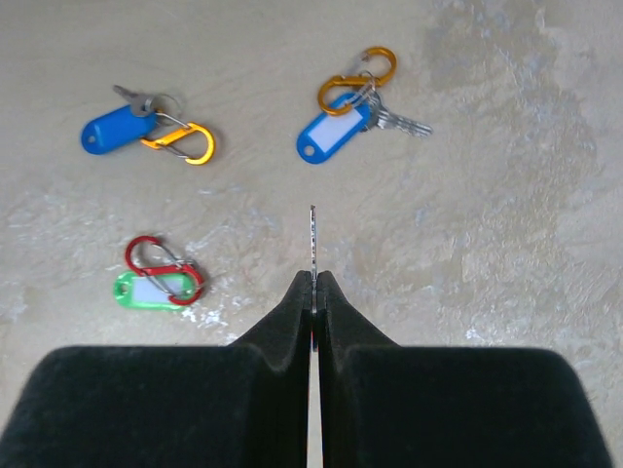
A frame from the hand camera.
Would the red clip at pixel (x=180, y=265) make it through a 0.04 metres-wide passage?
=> yes
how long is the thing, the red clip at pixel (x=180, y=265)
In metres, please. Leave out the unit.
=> 0.051
